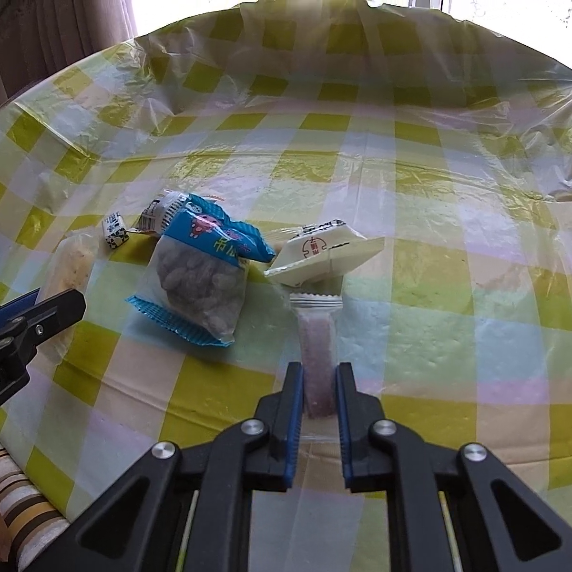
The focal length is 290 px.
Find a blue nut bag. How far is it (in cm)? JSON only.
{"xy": [202, 267], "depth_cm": 14.3}
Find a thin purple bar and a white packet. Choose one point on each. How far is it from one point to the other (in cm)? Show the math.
Thin purple bar: pixel (317, 348), depth ≈ 12.5 cm
White packet: pixel (326, 255), depth ≈ 14.9 cm
Offset across the image ≈ 4.3 cm
Depth offset = 14.9 − 12.5 = 2.4 cm
Straight-line distance = √(offset across the image² + depth offset²) = √(4.3² + 2.4²) = 4.9 cm
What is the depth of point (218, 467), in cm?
6.2
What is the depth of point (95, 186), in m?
0.269
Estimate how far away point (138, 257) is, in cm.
20.0
